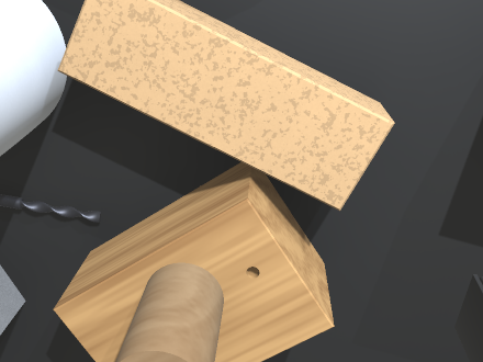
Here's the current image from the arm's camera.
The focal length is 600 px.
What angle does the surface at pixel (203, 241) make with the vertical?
Around 90 deg
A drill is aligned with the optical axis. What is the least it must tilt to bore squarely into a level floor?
Around 20 deg
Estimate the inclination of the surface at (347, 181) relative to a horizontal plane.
Around 1 deg
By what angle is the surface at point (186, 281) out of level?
Around 90 deg
